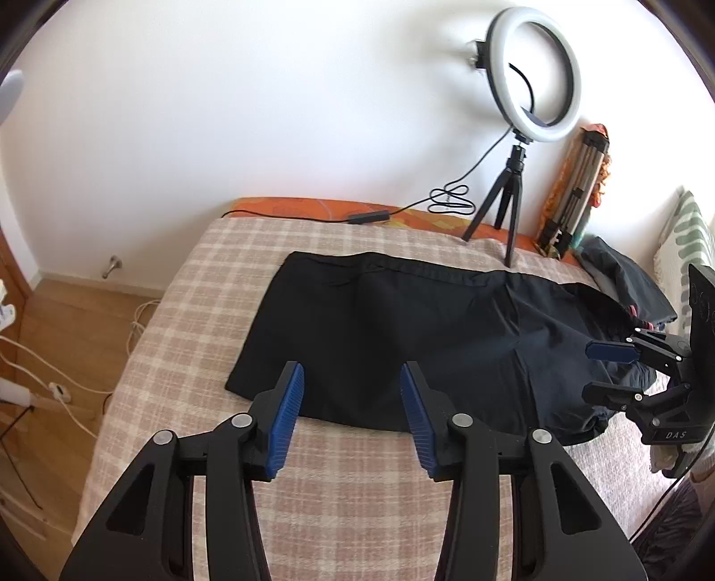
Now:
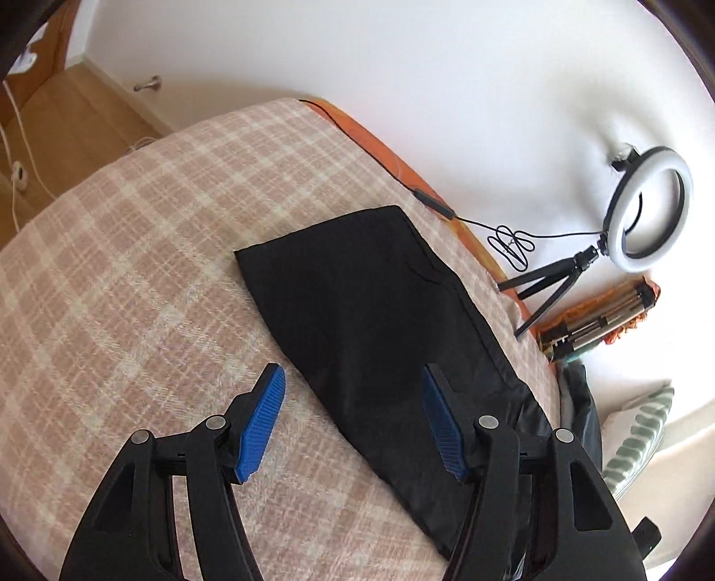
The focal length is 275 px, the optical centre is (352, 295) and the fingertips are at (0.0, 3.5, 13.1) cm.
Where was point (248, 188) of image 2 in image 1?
[227, 313]
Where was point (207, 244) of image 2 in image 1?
[222, 365]
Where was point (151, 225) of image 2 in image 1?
[183, 374]
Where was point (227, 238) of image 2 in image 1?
[232, 353]
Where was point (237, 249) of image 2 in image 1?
[239, 356]
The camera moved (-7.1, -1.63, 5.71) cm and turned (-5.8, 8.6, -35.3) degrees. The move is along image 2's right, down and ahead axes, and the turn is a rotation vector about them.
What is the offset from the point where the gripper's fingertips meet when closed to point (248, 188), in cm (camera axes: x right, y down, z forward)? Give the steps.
Match in image 1: (227, 313)
Lens distortion: large, but it has little effect on this depth
Without the rotation = (227, 313) rotated by (5.8, -8.6, 35.3) degrees = (197, 191)
Disparity in x = 197 - 248 = -51 px
Pixels from centre = 197 - 352 = -155 px
Depth = (focal length · move right - pixels from centre · move ahead) / disparity = (275 · (-7.1) - (-155) · 5.71) / (-51) = (-1952.5 - (-885.05)) / (-51) = -1067.45 / (-51) = 20.9 cm
Right of the camera ≈ -8.7 cm
Down from the camera ≈ -9.0 cm
Offset = (right, down, depth) - fingertips = (-8.7, -9.0, 20.9) - (0.0, 3.5, 13.1) = (-8.7, -12.5, 7.8) cm
Between the fingers? no
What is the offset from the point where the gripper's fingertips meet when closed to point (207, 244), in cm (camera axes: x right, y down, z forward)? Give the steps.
Match in image 1: (222, 365)
Lens distortion: too large to triangulate
Depth ≈ 16.0 cm
Right of the camera ≈ -9.5 cm
Down from the camera ≈ -3.4 cm
Offset = (right, down, depth) - fingertips = (-9.5, -3.4, 16.0) - (0.0, 3.5, 13.1) = (-9.5, -6.9, 2.9) cm
Between the fingers? no
